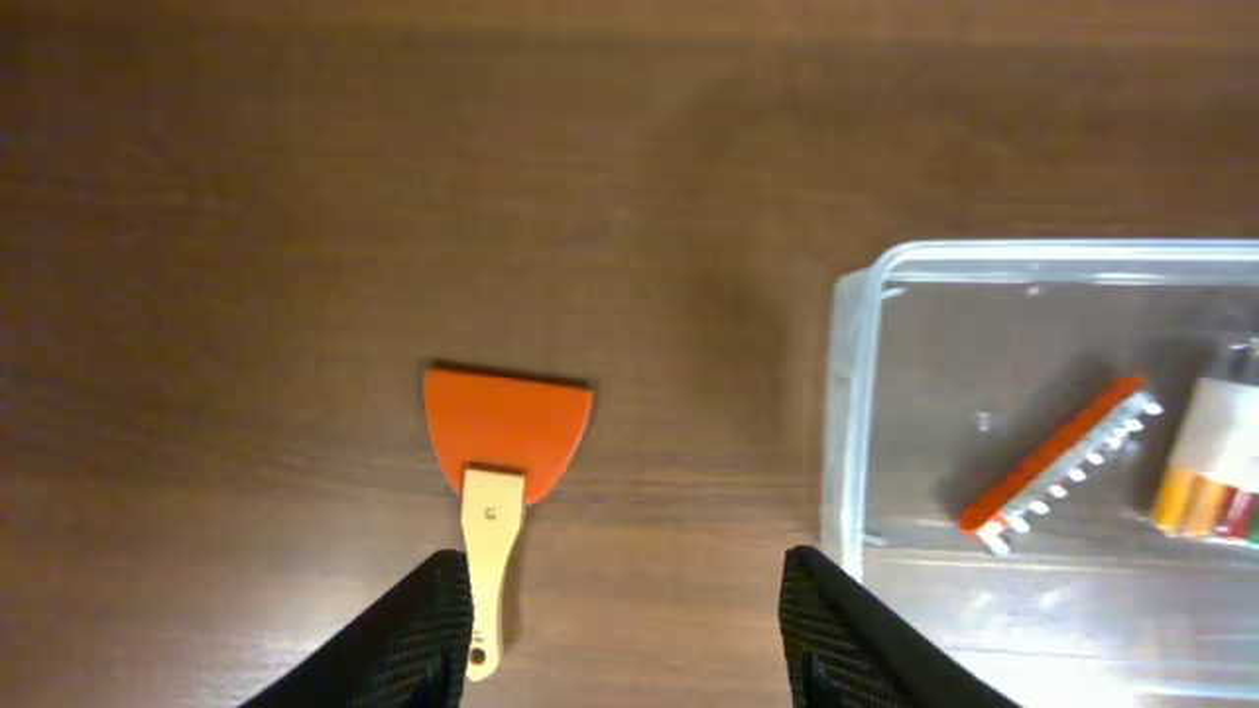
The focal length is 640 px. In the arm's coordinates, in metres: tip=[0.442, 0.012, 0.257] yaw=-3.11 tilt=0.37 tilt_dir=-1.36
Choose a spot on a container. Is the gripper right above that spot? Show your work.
Container: pixel (990, 327)
Going straight down, the gripper lands at: (663, 372)
Offset right in the picture ≈ 0.179 m
Offset up in the picture ≈ 0.028 m
Picture right, in the arm's axes = (cos(yaw), sin(yaw)) = (cos(-3.11), sin(-3.11)) = (-1.000, -0.032)
Picture up, in the arm's axes = (-sin(yaw), cos(yaw)) = (0.032, -1.000)
Move = offset right × picture right + offset up × picture up = 0.179 × (-1.000, -0.032) + 0.028 × (0.032, -1.000) = (-0.178, -0.034) m
Goal = tip + move = (0.442, 0.012) + (-0.178, -0.034) = (0.264, -0.022) m
Distance to move = √((-0.178)² + (-0.034)²) = 0.181 m
Lined up (within 0.02 m)? 0.181 ≥ 0.02, so no
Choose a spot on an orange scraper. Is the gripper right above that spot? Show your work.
Orange scraper: pixel (508, 421)
Going straight down, the gripper lands at: (663, 372)
Offset right in the picture ≈ -0.089 m
Offset up in the picture ≈ -0.028 m
Picture right, in the arm's axes = (cos(yaw), sin(yaw)) = (cos(-3.11), sin(-3.11)) = (-1.000, -0.032)
Picture up, in the arm's axes = (-sin(yaw), cos(yaw)) = (0.032, -1.000)
Move = offset right × picture right + offset up × picture up = -0.089 × (-1.000, -0.032) + (-0.028) × (0.032, -1.000) = (0.088, 0.031) m
Goal = tip + move = (0.442, 0.012) + (0.088, 0.031) = (0.530, 0.043) m
Distance to move = √(0.088² + 0.031²) = 0.093 m
Lined up (within 0.02 m)? 0.093 ≥ 0.02, so no
